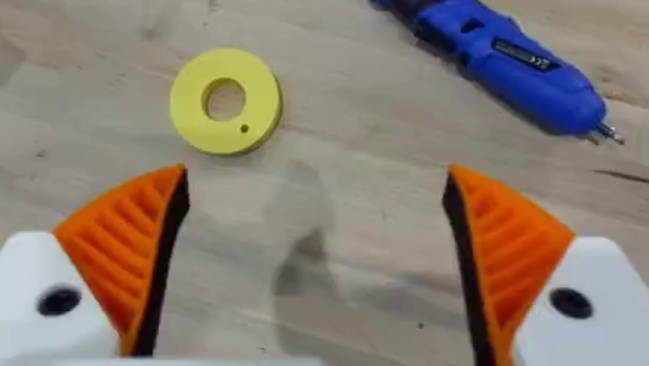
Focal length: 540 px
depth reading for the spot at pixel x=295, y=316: 418mm
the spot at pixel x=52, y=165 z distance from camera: 442mm
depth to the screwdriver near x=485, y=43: 404mm
